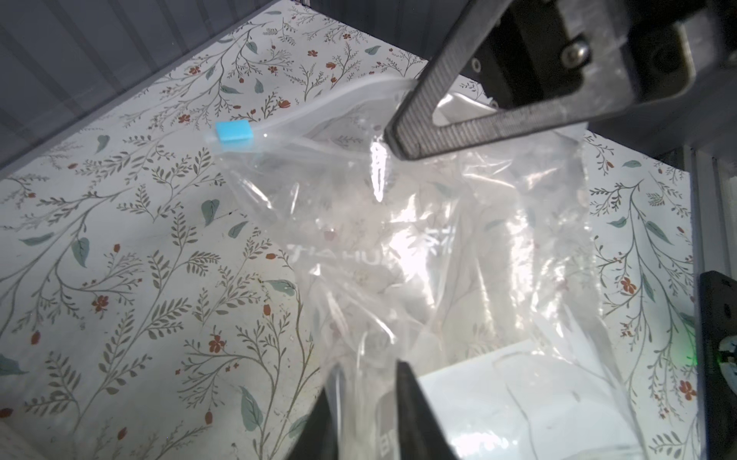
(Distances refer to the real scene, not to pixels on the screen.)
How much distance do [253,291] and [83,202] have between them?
21.2 centimetres

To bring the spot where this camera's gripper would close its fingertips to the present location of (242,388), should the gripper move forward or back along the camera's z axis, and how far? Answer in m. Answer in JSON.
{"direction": "forward", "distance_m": 0.120}

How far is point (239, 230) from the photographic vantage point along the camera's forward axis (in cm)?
27.4

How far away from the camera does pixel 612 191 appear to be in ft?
1.10

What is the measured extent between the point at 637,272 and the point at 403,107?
0.36 metres

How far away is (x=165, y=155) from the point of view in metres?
0.31

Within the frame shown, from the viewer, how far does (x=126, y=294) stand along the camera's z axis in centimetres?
23.9

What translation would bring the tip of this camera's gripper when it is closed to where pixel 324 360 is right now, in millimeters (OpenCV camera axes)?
(-38, 56, 132)

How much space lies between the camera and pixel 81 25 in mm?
308

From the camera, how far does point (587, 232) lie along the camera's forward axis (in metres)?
0.30

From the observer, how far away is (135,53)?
0.36m

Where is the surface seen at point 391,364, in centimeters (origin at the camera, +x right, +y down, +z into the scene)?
(2.0, 10.8, 22.1)

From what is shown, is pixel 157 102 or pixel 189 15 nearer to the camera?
pixel 157 102

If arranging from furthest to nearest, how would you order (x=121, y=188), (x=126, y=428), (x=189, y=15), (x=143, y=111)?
(x=189, y=15) > (x=143, y=111) > (x=121, y=188) > (x=126, y=428)

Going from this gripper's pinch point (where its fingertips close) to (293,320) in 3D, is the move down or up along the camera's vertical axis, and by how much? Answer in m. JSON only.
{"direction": "down", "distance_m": 0.028}

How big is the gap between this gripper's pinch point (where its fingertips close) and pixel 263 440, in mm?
168

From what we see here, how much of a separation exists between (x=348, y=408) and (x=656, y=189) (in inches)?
18.16

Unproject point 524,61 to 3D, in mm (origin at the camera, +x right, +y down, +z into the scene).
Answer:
(69, -70, 115)

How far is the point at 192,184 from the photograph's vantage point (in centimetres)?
29.4

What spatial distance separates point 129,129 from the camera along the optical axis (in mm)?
321

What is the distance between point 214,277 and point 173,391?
9.1 centimetres

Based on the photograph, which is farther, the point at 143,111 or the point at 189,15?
the point at 189,15

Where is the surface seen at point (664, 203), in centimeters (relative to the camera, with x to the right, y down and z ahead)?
(38.3, -3.2, 33.4)

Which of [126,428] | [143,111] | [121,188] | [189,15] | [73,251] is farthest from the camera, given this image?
[189,15]

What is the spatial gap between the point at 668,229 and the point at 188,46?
0.72 m

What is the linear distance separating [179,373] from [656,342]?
0.45 metres

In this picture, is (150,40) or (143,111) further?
(150,40)
